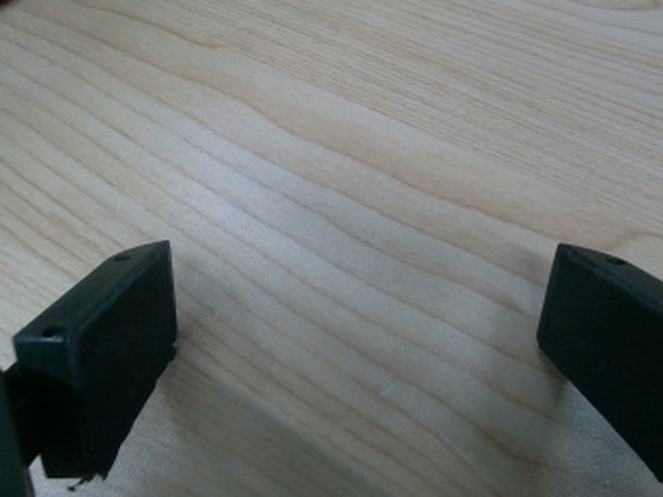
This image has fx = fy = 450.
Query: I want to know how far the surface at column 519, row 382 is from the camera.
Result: 98mm
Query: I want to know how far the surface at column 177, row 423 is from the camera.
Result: 92mm
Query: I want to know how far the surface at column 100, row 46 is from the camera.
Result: 143mm
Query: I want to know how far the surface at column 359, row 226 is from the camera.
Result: 115mm
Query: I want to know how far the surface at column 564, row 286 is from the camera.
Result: 84mm
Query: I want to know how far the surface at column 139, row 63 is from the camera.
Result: 140mm
